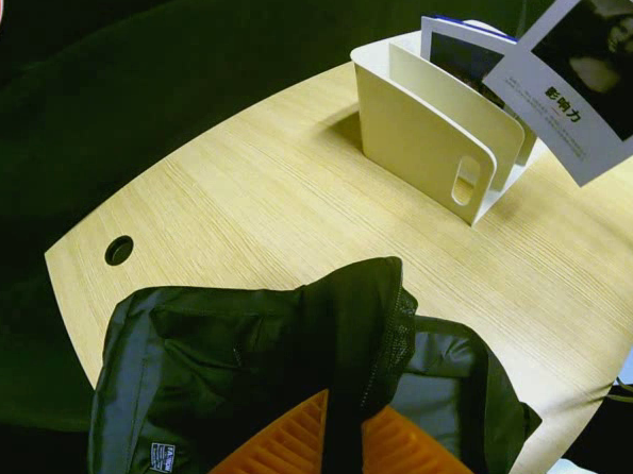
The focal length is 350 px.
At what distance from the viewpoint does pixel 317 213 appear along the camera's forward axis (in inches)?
18.58

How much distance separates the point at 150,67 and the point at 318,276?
43.1cm

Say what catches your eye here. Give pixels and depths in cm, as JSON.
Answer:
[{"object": "wooden table", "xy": [293, 204], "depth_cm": 48.5}, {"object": "black schoolbag", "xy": [230, 374], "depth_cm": 29.0}]

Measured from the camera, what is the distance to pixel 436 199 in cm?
45.9

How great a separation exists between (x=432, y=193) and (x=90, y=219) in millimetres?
578

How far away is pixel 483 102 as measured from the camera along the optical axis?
14.25 inches

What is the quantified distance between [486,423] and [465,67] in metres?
0.474

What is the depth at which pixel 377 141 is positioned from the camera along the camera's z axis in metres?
0.475

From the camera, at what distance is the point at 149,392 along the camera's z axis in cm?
27.3

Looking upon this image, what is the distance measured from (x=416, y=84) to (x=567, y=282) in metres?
0.378

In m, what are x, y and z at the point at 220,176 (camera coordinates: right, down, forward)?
(-0.156, -0.113, 0.534)

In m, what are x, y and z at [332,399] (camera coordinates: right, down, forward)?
(0.006, 0.075, 0.125)

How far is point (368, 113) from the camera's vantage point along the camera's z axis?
1.446 feet

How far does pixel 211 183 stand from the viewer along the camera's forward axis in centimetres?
52.8

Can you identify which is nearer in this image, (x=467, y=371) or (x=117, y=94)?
(x=467, y=371)

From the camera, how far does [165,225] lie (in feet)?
1.607

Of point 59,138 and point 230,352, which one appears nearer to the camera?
point 230,352

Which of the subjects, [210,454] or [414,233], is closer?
[210,454]
